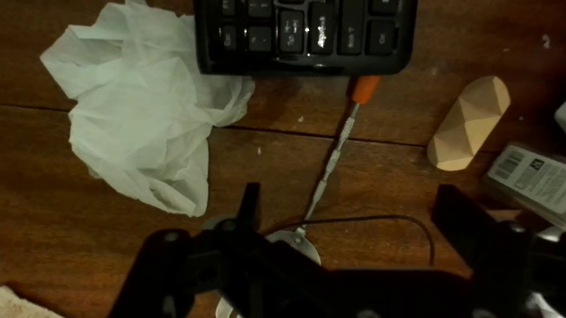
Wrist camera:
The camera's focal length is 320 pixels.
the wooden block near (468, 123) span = 7.5 centimeters.
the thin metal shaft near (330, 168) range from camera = 25.7 centimeters.
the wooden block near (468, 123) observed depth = 23.7 centimeters.
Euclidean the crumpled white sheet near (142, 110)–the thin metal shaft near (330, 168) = 14.2 centimeters.
